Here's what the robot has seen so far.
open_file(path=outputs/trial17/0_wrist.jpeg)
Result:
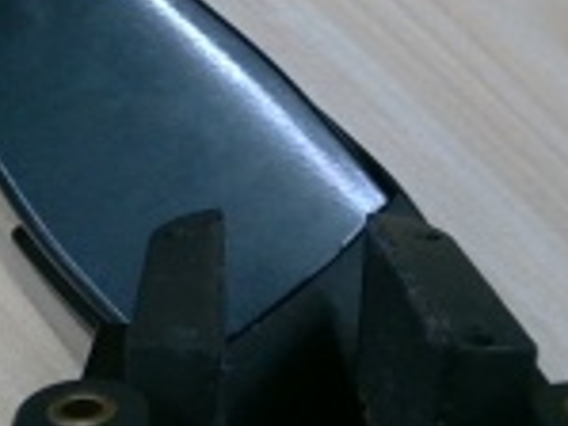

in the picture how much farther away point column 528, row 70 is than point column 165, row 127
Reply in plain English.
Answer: By about 1.1 in.
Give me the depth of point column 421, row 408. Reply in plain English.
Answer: 3.0 in.
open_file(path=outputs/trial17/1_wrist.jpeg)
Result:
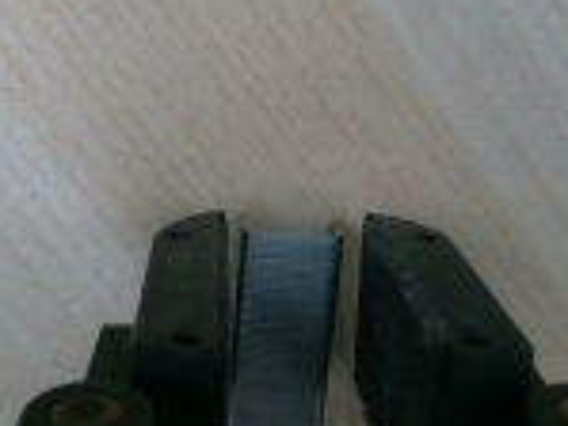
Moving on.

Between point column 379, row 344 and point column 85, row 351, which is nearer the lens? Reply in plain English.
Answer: Point column 379, row 344 is closest.
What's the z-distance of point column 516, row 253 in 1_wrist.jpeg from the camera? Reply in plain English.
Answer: Around 4.6 in.
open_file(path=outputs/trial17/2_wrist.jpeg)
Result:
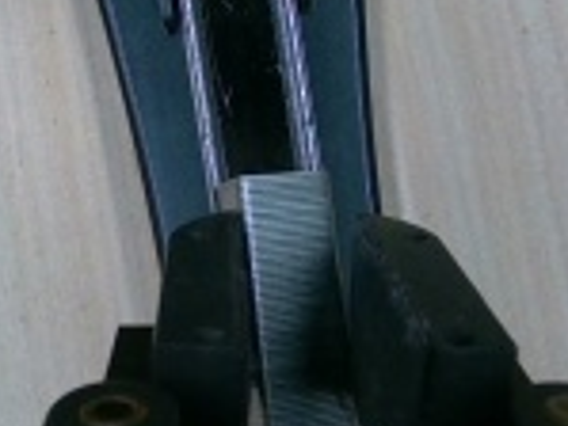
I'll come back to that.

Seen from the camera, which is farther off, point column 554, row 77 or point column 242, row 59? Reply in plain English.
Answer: Probably point column 554, row 77.
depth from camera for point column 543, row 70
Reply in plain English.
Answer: 6.4 in.
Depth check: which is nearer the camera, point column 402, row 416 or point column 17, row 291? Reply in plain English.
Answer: Closer: point column 402, row 416
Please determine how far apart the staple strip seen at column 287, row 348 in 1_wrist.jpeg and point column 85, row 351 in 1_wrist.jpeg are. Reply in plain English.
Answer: It's about 1.4 in.
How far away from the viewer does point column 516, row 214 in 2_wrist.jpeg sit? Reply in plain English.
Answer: Looks like 6.4 in.
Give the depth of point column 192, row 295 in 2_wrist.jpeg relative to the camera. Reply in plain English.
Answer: Around 3.2 in.
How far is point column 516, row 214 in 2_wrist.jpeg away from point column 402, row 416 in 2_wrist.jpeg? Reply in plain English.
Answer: Around 3.6 in, point to point.
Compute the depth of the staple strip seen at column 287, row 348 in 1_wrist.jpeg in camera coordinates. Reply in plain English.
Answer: Around 3.7 in.
